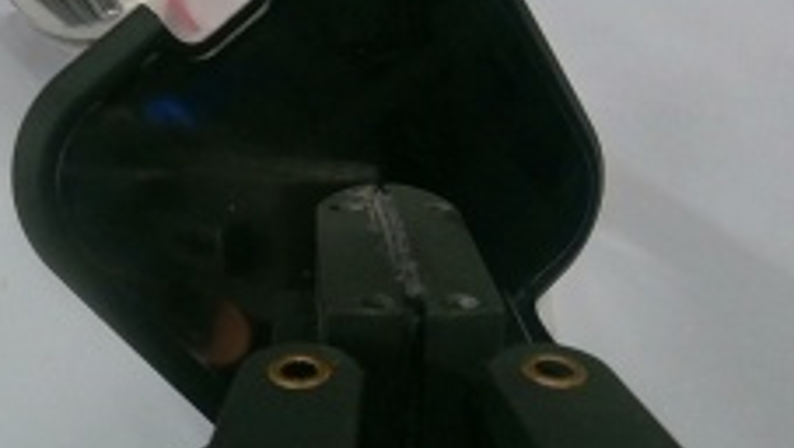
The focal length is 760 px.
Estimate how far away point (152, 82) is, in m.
0.102
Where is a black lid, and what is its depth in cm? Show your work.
Pixel: (334, 89)
Edges: (128, 341), (527, 12)
Apparent size = sqrt((527 - 128)^2 + (341 - 12)^2) = 517 px
True size ≈ 8.3 cm
Depth = focal length * true size / apparent size = 760 * 8.3 / 517 = 12.2 cm
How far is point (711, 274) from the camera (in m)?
0.201
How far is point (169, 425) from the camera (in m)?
0.229
